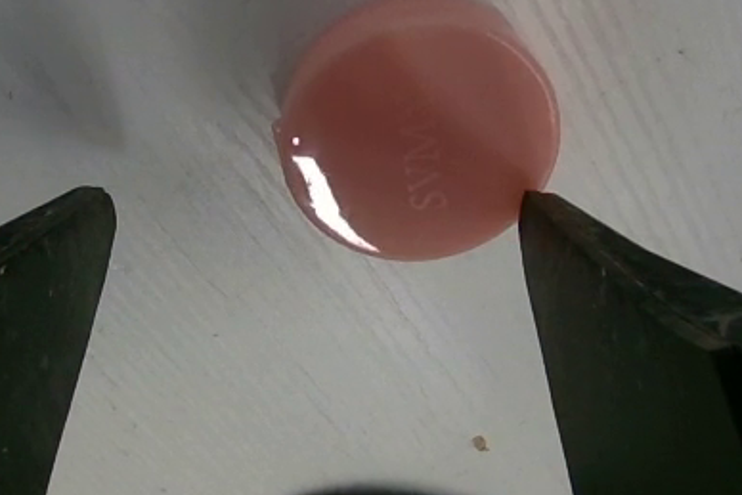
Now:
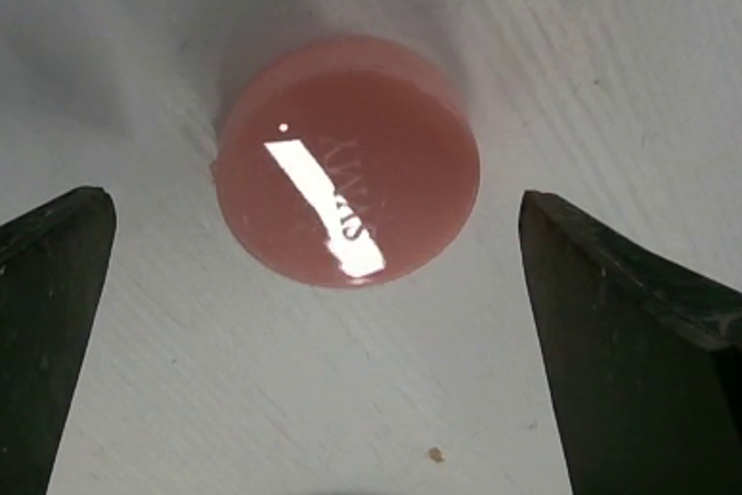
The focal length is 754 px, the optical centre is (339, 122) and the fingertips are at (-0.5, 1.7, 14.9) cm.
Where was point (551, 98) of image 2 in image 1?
[631, 67]
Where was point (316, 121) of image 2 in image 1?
[381, 82]
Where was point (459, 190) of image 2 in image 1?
[541, 155]
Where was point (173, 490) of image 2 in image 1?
[205, 471]
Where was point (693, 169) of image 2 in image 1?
out of view
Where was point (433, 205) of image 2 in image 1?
[513, 171]
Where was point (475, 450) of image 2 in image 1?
[521, 439]
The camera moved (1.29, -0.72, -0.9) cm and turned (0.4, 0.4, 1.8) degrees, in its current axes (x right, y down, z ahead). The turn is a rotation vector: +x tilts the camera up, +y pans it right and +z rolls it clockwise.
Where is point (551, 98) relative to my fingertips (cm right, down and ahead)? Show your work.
Match in image 1: (631, 67)
Lens distortion: small
Without the rotation = (631, 67) rotated by (-0.4, -0.4, -1.8) degrees = (623, 63)
Disparity in x = 623 - 551 = 72 px
Pixels from centre = 623 - 339 = 284 px
Depth = (focal length × move right - pixels from centre × move ahead) / disparity = (754 × 1.29 - 284 × (-0.9)) / 72 = (972.66 - (-255.6)) / 72 = 1228.26 / 72 = 17.1 cm
Right of the camera = (x - centre x) × depth / focal length = (551 - 339) × 17.1 / 754 = 4.8 cm
Down from the camera = (y - centre y) × depth / focal length = (98 - 122) × 17.1 / 754 = -0.5 cm
From the fingertips = (right, down, depth) - fingertips = (4.8, -0.5, 17.1) - (-0.5, 1.7, 14.9) = (5.3, -2.2, 2.2) cm
Between the fingers? no
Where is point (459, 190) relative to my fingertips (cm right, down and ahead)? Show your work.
Match in image 1: (541, 155)
Lens distortion: small
Without the rotation = (541, 155) rotated by (-0.4, -0.4, -1.8) degrees = (536, 154)
Disparity in x = 536 - 459 = 77 px
Pixels from centre = 536 - 339 = 197 px
Depth = (focal length × move right - pixels from centre × move ahead) / disparity = (754 × 1.29 - 197 × (-0.9)) / 77 = (972.66 - (-177.3)) / 77 = 1149.96 / 77 = 14.9 cm
Right of the camera = (x - centre x) × depth / focal length = (459 - 339) × 14.9 / 754 = 2.4 cm
Down from the camera = (y - centre y) × depth / focal length = (190 - 122) × 14.9 / 754 = 1.3 cm
From the fingertips = (right, down, depth) - fingertips = (2.4, 1.3, 14.9) - (-0.5, 1.7, 14.9) = (2.9, -0.4, 0.0) cm
Between the fingers? maybe
